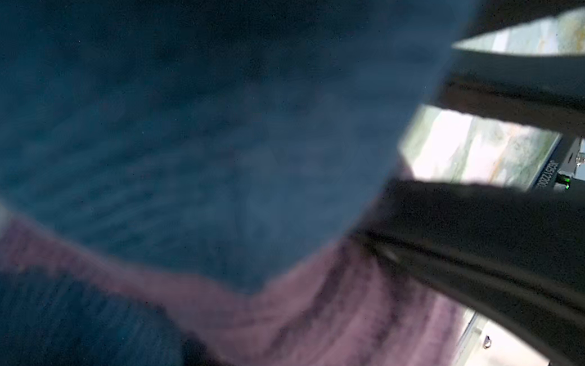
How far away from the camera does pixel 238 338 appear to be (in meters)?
0.06

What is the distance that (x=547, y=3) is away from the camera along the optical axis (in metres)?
0.06

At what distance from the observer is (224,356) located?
0.211 ft

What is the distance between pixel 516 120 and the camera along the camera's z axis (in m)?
0.08

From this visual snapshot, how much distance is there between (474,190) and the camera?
0.153 ft

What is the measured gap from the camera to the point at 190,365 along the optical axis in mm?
80
